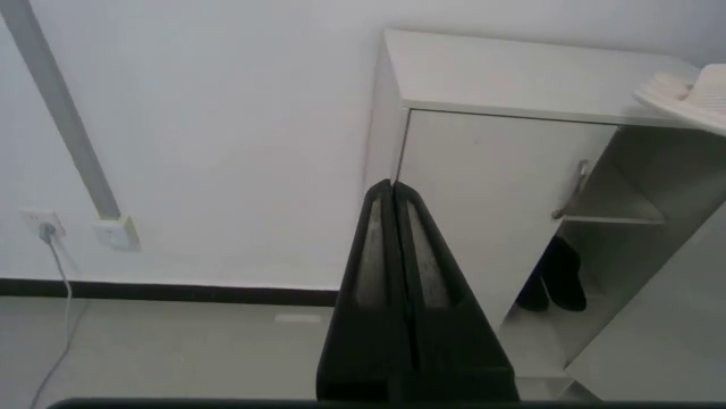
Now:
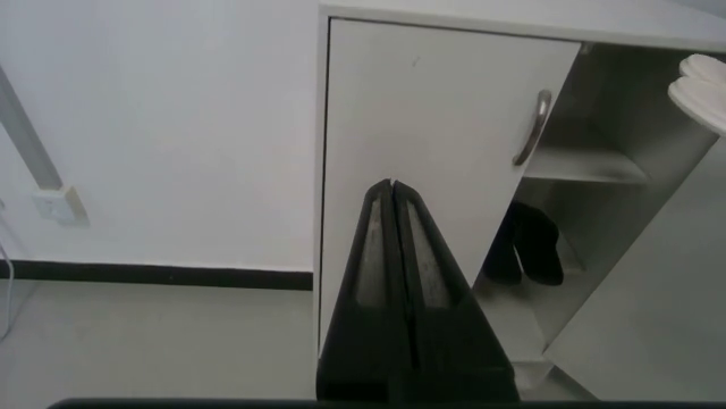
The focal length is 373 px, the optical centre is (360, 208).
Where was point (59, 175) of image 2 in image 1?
[118, 207]
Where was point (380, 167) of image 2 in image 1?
[438, 221]
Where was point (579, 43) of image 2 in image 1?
[616, 126]
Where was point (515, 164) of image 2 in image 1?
[554, 217]
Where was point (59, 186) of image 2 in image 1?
[118, 217]
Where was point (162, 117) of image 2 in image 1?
[219, 156]
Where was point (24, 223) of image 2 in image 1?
[82, 248]
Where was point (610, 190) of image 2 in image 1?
[631, 225]
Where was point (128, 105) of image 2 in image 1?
[189, 146]
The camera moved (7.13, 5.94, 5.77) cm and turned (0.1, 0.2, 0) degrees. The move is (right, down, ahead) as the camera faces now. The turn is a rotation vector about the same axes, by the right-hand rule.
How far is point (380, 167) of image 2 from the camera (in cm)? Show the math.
Match in image 1: (438, 221)
Lens distortion: small
Without the rotation = (438, 221) rotated by (-0.1, -0.2, 0) degrees = (437, 222)
Parallax in x = 437 - 380 = 57 px
Pixels from centre = 437 - 360 = 77 px
Depth = (focal length · move right - pixels from centre · move ahead) / parallax = (373 · 7.13 - 77 · 5.77) / 57 = (2659.49 - 444.29) / 57 = 2215.2 / 57 = 38.9 cm
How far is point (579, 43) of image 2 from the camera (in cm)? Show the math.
Match in image 1: (616, 126)
Lens distortion: small
Without the rotation = (616, 126) rotated by (-0.1, -0.2, 0) degrees = (614, 127)
Parallax in y = 127 - 43 = 84 px
Pixels from centre = 127 - 208 = -81 px
Depth = (focal length · move down - pixels from centre · move ahead) / parallax = (373 · 5.94 - (-81) · 5.77) / 84 = (2215.62 - (-467.37)) / 84 = 2682.99 / 84 = 31.9 cm
